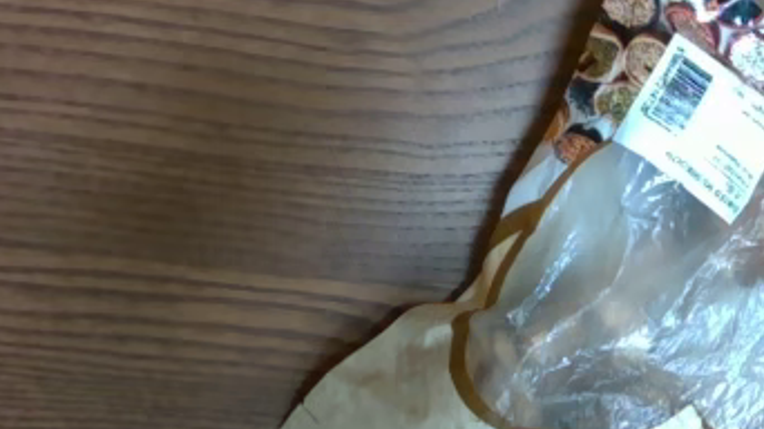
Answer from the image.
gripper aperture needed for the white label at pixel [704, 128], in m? Roughly 0.044 m.
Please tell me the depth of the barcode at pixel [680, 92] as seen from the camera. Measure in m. Roughly 0.217 m.
